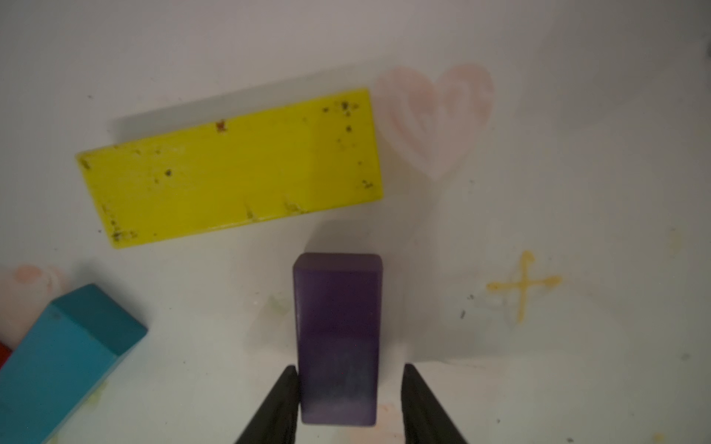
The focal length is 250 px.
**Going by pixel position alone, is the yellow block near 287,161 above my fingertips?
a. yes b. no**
a.

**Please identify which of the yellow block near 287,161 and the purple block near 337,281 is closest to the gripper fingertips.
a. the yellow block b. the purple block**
b.

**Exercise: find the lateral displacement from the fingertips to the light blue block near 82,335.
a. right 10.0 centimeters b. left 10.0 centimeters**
b.

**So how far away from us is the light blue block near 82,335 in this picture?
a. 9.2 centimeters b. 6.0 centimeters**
a.

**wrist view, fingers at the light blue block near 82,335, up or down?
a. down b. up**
b.

